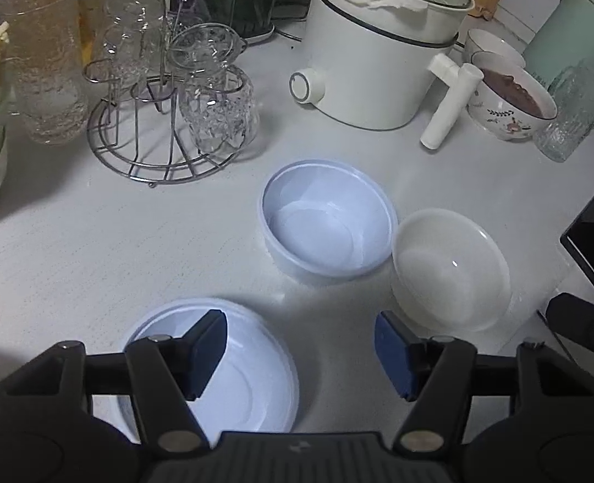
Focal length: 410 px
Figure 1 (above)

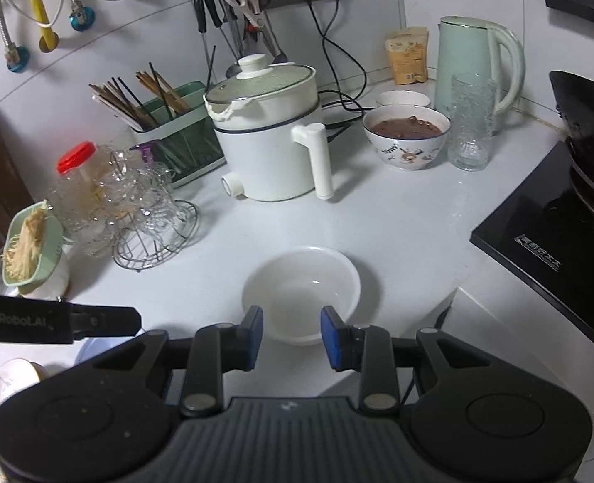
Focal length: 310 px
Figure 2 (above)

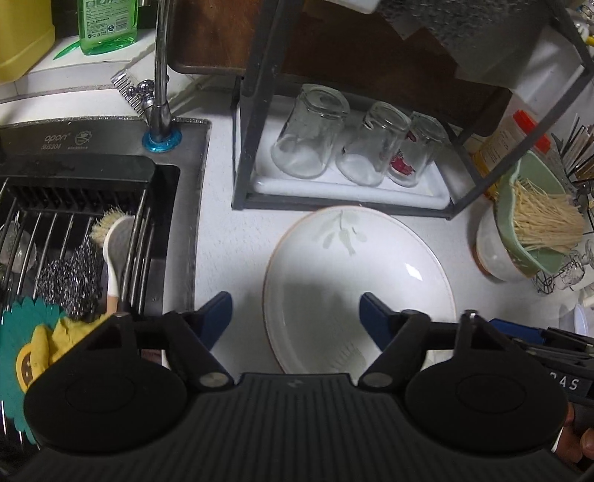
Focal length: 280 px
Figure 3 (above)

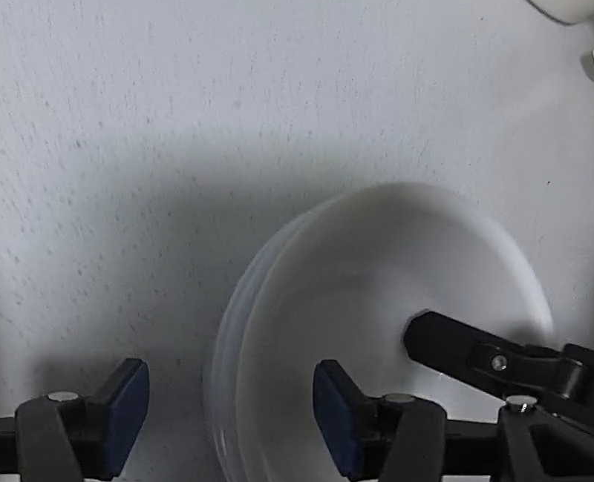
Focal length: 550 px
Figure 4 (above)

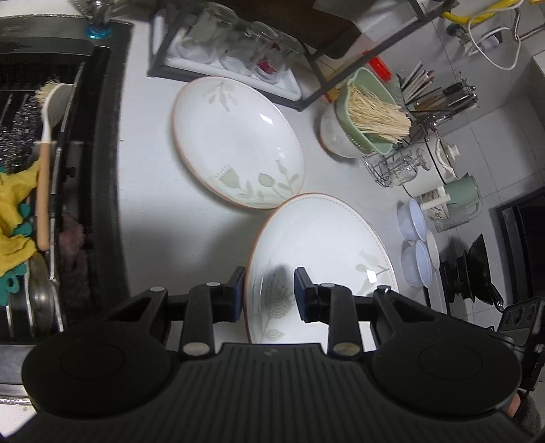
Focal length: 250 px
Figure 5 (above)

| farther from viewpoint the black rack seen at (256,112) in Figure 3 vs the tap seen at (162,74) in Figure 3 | the tap |
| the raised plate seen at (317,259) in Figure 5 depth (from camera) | 201 millimetres |
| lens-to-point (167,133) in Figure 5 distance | 250 millimetres |
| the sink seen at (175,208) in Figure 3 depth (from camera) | 230 millimetres |
